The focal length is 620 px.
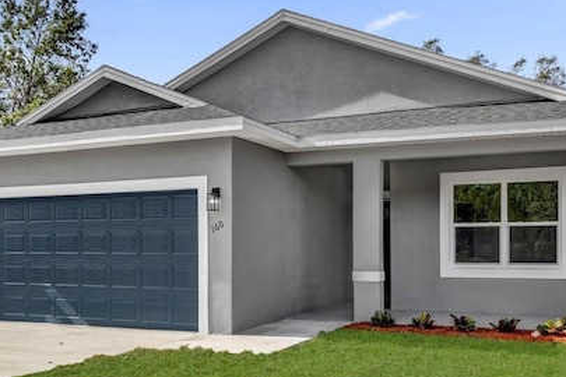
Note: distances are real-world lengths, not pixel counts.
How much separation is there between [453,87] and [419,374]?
667 cm

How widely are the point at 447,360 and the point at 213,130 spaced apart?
451 cm

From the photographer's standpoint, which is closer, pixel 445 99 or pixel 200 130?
pixel 200 130

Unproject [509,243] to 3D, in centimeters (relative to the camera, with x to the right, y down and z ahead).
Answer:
(401, 98, 1076)

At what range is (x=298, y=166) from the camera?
11.1 m

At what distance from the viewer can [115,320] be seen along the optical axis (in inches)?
405

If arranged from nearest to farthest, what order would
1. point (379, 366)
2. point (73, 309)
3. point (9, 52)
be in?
point (379, 366) < point (73, 309) < point (9, 52)

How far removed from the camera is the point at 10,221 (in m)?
11.5

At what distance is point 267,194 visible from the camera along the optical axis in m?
10.2

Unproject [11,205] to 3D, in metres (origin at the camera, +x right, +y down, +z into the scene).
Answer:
(-4.92, 0.32, 11.51)

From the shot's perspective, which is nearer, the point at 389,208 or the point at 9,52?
the point at 389,208

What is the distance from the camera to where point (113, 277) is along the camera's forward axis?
10.3 m

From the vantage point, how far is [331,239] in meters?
12.6

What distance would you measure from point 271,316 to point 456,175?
163 inches

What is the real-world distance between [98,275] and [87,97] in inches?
158

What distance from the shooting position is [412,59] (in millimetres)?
11726

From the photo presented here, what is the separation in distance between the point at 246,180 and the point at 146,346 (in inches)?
114

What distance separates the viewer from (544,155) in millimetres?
10557

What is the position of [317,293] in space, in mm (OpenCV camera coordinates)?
(686, 2051, 12026)

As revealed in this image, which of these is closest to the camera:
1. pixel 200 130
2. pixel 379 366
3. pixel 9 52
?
pixel 379 366

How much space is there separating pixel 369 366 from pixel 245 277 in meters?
3.19

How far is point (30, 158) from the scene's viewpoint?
11.2 m

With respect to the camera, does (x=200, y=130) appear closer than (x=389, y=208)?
Yes
